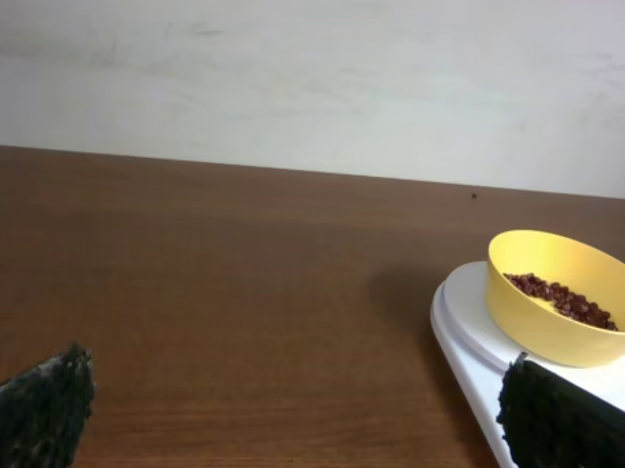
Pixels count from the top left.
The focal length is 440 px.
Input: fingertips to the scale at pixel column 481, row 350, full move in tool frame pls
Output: Right 0.127 m, down 0.147 m, forward 0.172 m.
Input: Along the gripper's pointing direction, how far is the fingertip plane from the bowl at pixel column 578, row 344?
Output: Approx. 0.146 m.
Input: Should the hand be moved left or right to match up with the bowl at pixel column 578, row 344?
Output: Right.
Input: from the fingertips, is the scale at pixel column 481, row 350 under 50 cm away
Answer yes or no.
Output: Yes.
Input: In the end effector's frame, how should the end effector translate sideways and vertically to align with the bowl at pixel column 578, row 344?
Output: Right 0.175 m, down 0.120 m.
